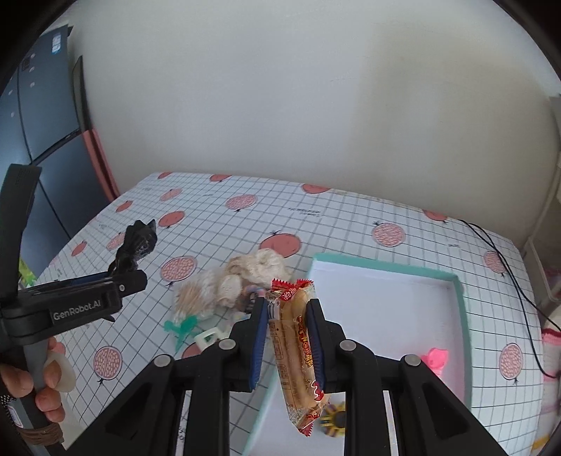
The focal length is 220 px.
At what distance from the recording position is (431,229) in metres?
0.361

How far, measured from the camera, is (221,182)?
57.0cm

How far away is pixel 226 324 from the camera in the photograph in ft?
0.868

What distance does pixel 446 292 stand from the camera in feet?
0.832

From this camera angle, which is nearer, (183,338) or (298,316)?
(298,316)

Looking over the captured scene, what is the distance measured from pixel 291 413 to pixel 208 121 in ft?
2.411

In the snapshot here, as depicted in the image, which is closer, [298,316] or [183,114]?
[298,316]

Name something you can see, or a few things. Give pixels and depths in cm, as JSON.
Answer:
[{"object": "box", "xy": [460, 309], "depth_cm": 21.1}, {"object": "cream cloth", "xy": [259, 268], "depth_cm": 26.6}, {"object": "green clip", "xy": [182, 328], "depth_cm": 23.6}, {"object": "black toy", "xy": [139, 241], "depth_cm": 16.2}, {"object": "white clip", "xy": [208, 337], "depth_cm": 22.7}, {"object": "snack pack", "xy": [296, 354], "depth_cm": 11.1}]

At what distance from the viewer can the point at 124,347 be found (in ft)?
0.764

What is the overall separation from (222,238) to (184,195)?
0.848ft

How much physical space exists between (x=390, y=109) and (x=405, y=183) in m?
0.182

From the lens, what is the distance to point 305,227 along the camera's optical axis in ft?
1.292

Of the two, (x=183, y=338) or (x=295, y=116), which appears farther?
(x=295, y=116)

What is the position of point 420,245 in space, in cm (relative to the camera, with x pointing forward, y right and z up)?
(33.3, 24.5, 0.3)

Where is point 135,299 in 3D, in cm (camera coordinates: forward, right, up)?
(29.9, -25.5, -8.9)

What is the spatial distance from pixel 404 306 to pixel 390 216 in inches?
8.42

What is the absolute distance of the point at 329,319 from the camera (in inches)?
10.05

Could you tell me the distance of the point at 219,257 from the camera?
0.357 meters
